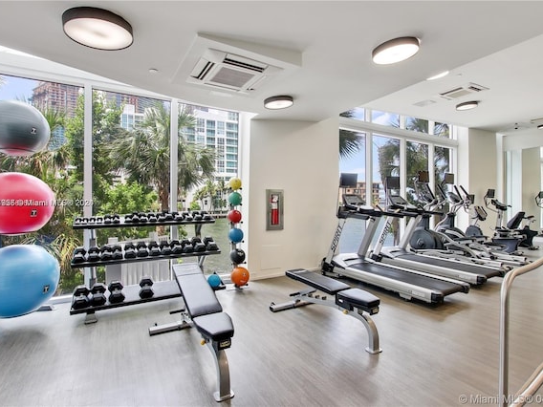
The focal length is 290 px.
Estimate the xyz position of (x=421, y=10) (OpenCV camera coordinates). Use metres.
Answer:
(1.08, -1.38, 2.08)

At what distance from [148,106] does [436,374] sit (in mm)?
4751

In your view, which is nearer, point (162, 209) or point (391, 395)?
point (391, 395)

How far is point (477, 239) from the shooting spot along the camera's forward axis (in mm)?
6273

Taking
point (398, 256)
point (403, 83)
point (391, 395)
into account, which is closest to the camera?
point (391, 395)

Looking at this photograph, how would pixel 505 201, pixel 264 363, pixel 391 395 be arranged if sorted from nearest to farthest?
1. pixel 391 395
2. pixel 264 363
3. pixel 505 201

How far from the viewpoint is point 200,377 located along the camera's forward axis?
7.41 ft

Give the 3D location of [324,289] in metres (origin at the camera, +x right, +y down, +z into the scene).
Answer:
(0.57, 0.91, 3.09)

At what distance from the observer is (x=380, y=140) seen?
6701mm

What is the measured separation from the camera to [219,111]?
4.96m

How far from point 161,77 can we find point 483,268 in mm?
5477

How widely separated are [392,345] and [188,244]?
2.59 meters

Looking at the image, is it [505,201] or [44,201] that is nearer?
[44,201]

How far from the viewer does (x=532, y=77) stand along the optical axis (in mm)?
4251

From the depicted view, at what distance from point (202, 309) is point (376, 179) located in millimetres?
5392

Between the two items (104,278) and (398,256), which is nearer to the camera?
(104,278)

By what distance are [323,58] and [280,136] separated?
95.0 inches

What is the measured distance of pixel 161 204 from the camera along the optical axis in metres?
4.48

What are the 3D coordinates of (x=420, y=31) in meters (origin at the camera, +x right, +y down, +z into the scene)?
(1.20, -1.39, 2.33)

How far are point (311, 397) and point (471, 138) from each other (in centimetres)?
827

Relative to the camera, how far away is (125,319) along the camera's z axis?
11.0 feet

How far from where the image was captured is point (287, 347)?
2.68 meters

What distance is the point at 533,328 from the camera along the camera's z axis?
300 centimetres
